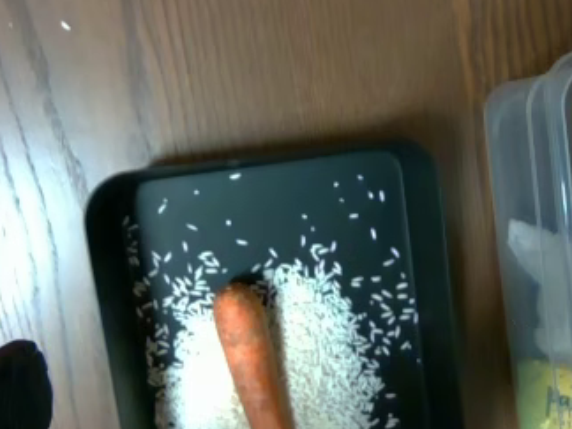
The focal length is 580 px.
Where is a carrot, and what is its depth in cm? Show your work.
Position in the image: (240, 318)
Edge pixels: (237, 390), (280, 378)
Size in pixels = √((280 - 237)² + (390 - 378)²) = 45 px
Physical size ≈ 2.5 cm
Distance = focal length · physical size / size in pixels = 580 · 2.5 / 45 = 32.2 cm
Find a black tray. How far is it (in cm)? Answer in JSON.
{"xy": [276, 191], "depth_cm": 33.8}
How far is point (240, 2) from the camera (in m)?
0.328
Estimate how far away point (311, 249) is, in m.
0.344
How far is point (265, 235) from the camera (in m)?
0.340
